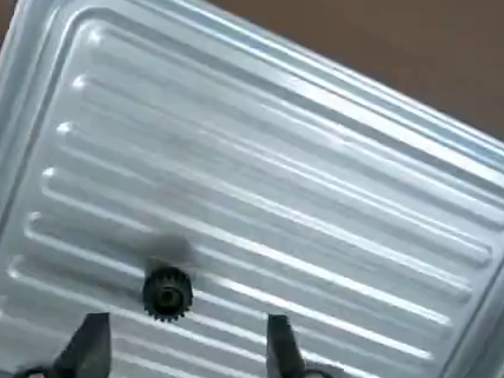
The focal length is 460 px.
Q: do i go right to grab the tray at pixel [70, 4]? (yes/no)
A: no
Q: Find how much the tray is above or below the end effector axis, per the wrist camera.
A: 11.6 cm up
Q: I want to know how far the tray is from the camera.
A: 17.1 cm
